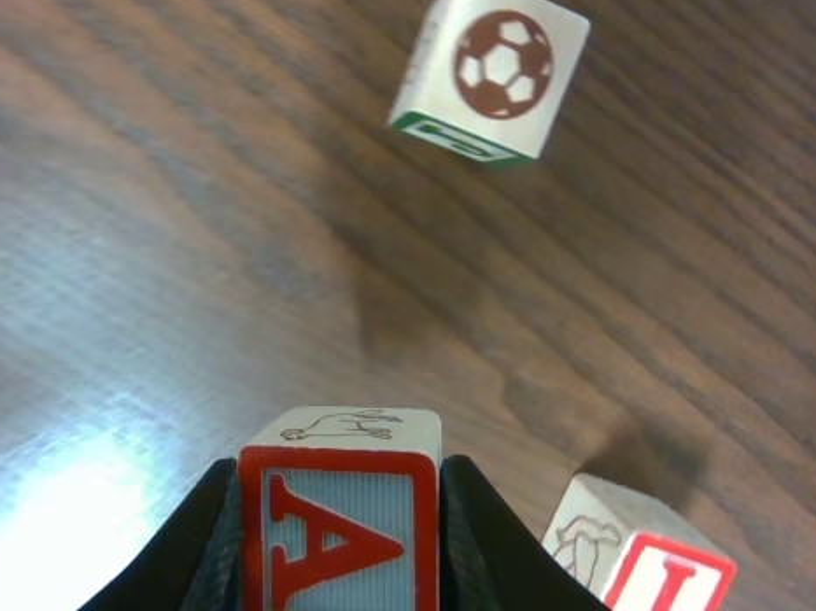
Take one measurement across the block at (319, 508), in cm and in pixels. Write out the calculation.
Real size ≈ 2.7 cm
Opposite edges: (242, 508), (436, 508)
Apparent size = 436 − 242 = 194 px
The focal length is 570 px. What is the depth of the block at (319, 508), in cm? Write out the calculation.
Distance = focal length × real size / apparent size = 570 × 2.7 / 194 = 7.9 cm
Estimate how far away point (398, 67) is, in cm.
14.4
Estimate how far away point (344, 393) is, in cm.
15.6
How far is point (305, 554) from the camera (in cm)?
7.9
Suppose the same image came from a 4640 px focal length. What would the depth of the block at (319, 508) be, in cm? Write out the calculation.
Distance = focal length × real size / apparent size = 4640 × 2.7 / 194 = 64.6 cm
